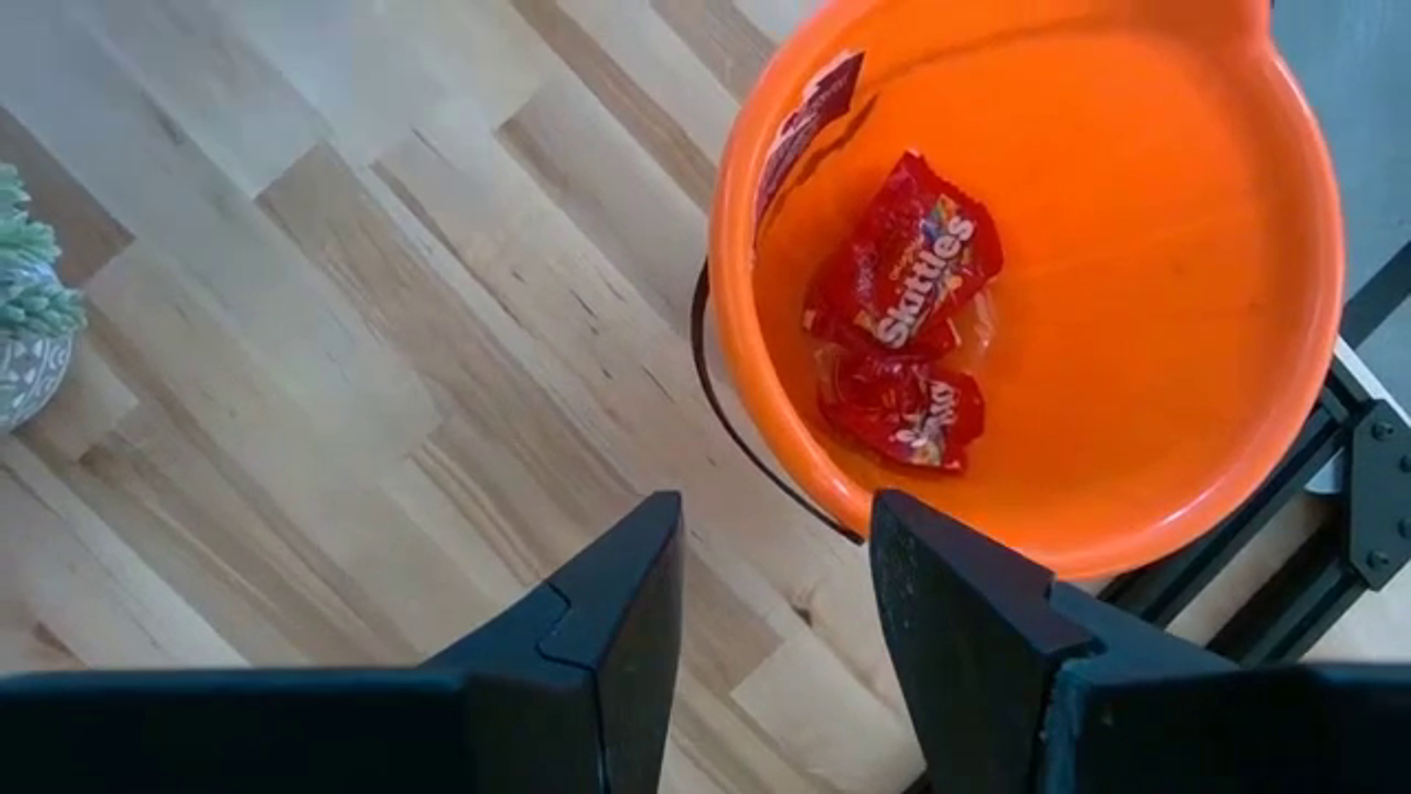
Judging by the image, which way, down or up, should the orange plastic bucket at x=1110, y=113 go to reach the red packet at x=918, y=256? Return JSON.
Answer:
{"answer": "down"}
Is the width of the red packet under 41 mm? Return JSON.
Answer:
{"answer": false}
